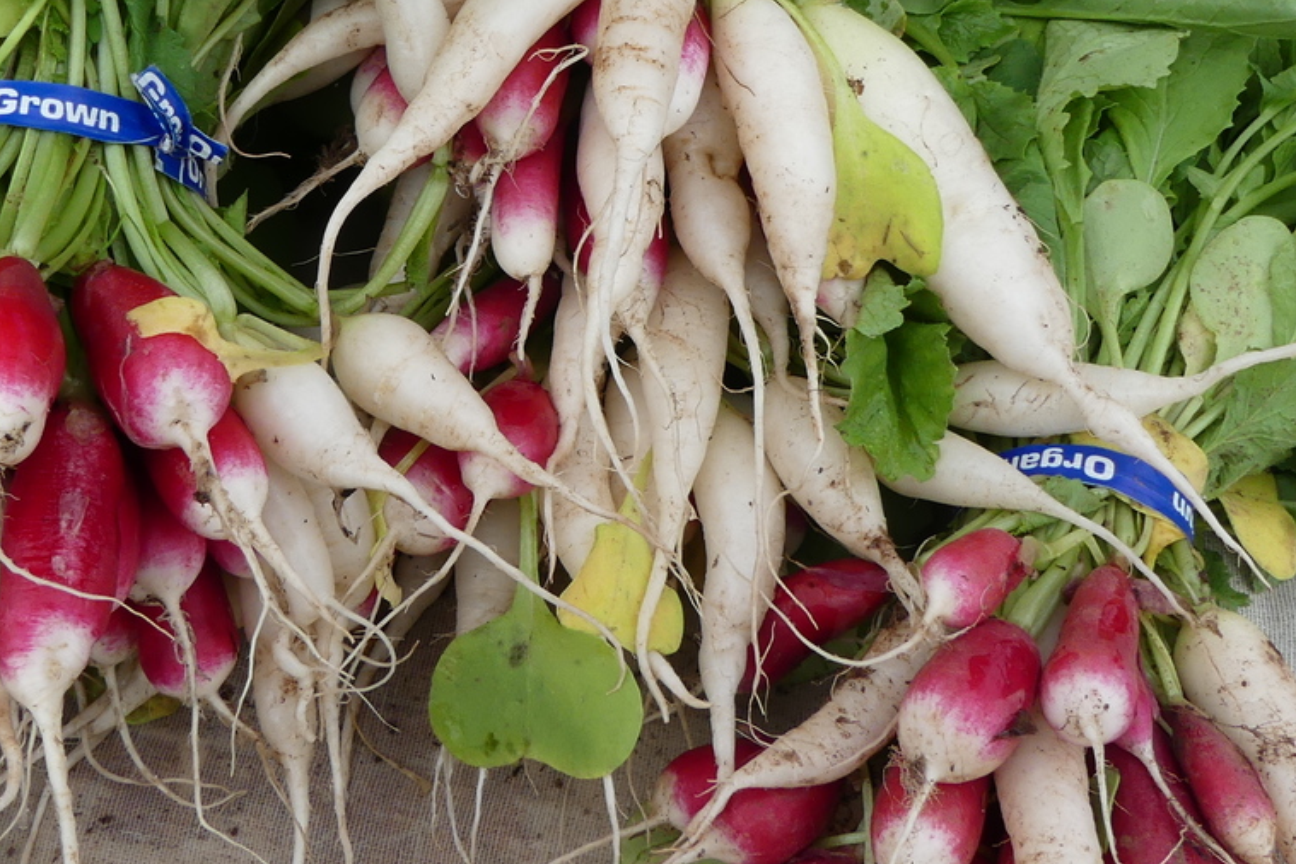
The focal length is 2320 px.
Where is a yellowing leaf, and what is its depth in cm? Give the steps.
Pixel: (875, 190)
Edges: (813, 28), (905, 272)
Size in pixels = √((905 − 813)² + (272 − 28)²) = 261 px
True size ≈ 5.8 cm
Depth = focal length × true size / size in pixels = 2320 × 5.8 / 261 = 51.6 cm
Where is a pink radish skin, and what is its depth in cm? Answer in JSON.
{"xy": [60, 617], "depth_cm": 47.2}
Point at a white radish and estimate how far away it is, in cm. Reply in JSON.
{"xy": [1120, 385], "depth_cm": 53.5}
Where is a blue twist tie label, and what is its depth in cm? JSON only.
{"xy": [87, 120], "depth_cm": 49.5}
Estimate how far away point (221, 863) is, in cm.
55.1
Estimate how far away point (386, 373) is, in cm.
50.9
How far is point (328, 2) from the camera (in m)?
0.56
